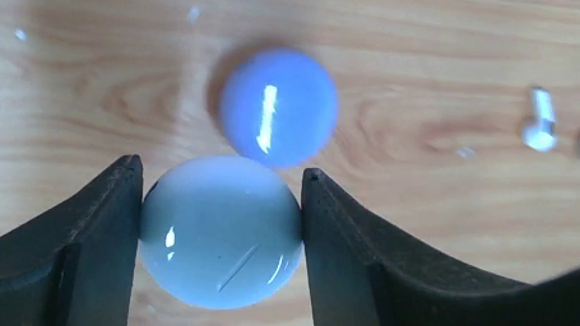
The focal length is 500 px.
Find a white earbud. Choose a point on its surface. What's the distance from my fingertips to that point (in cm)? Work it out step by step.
Where the fingertips would meet: at (220, 173), depth ≈ 14.9 cm
White earbud: at (539, 133), depth ≈ 26.3 cm
Ahead = object depth − fingertip depth = 26.3 − 14.9 = 11.4 cm
Right of the fingertips ≈ 17.0 cm
Down from the fingertips ≈ -0.7 cm
Total distance = √(ahead² + right² + down²) = √(11.4² + 17.0² + (-0.7)²) = 20.5 cm
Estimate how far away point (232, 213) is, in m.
0.138
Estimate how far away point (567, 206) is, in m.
0.303
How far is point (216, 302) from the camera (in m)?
0.140
